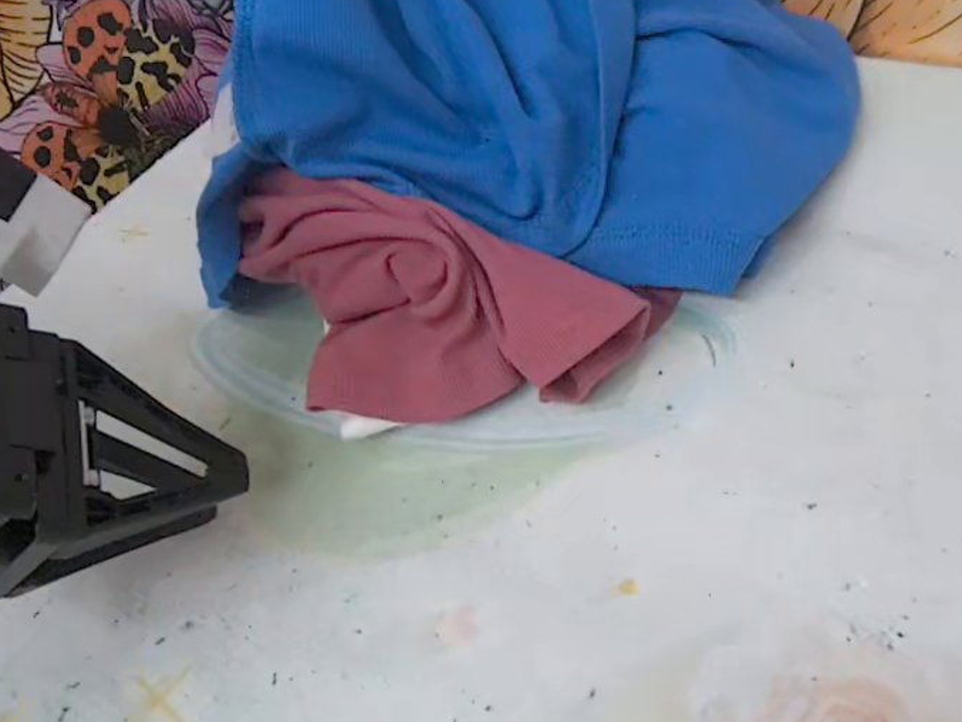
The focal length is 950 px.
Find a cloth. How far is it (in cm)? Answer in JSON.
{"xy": [486, 60], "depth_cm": 37.6}
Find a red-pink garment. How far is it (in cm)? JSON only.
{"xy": [458, 314], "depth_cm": 37.9}
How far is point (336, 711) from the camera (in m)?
0.329
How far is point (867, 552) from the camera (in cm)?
31.6
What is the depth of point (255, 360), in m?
0.462
